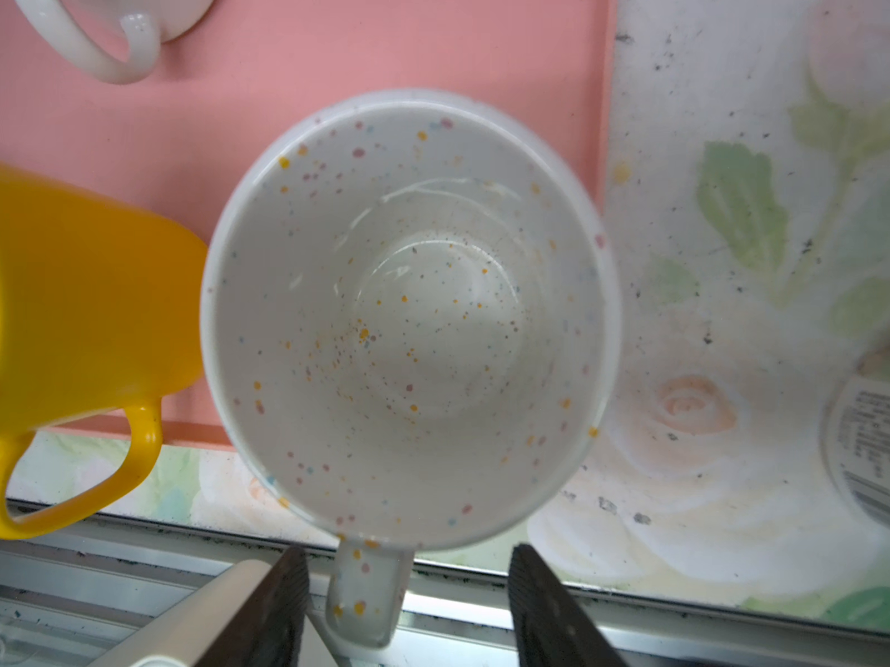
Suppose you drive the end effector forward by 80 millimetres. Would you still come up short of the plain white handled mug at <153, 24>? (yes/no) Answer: Yes
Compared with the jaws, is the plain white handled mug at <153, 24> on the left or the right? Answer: Left
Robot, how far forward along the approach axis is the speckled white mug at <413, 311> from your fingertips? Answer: 3.7 inches
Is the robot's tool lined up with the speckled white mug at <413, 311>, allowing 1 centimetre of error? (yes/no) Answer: No
